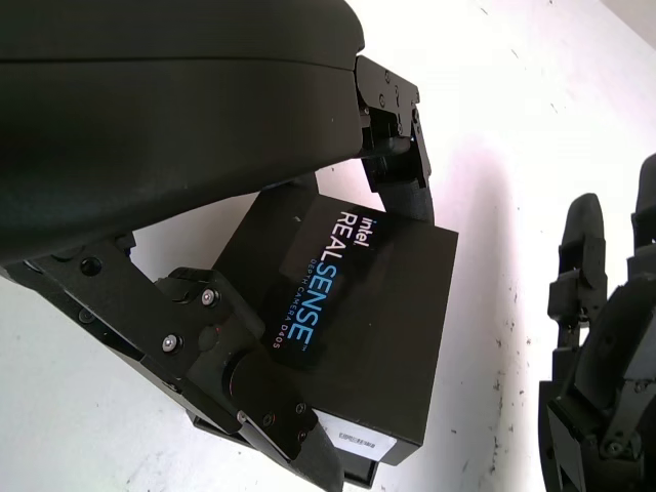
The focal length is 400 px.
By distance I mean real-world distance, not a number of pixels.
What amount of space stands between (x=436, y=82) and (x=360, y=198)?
0.148 meters

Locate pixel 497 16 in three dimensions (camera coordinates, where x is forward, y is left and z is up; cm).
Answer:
(43.0, -18.3, 24.3)

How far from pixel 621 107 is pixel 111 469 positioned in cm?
60.9

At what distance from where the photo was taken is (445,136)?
337 millimetres

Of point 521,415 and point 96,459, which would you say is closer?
point 96,459

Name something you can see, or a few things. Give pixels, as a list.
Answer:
- black RealSense lid [354,312]

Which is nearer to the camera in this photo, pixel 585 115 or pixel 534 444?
pixel 534 444

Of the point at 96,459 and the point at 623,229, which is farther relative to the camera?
the point at 623,229

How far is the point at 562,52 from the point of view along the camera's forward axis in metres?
0.464

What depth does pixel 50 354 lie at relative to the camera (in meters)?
0.181

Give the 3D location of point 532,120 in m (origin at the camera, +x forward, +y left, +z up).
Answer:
(0.398, -0.204, 0.122)

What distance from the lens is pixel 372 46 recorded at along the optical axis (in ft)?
1.091

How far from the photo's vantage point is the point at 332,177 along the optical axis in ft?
0.923

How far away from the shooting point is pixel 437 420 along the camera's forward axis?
254 mm

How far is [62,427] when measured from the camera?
0.175 metres

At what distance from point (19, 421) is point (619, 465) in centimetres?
25.4

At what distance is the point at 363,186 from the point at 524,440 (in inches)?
8.32

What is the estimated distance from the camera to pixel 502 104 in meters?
0.386
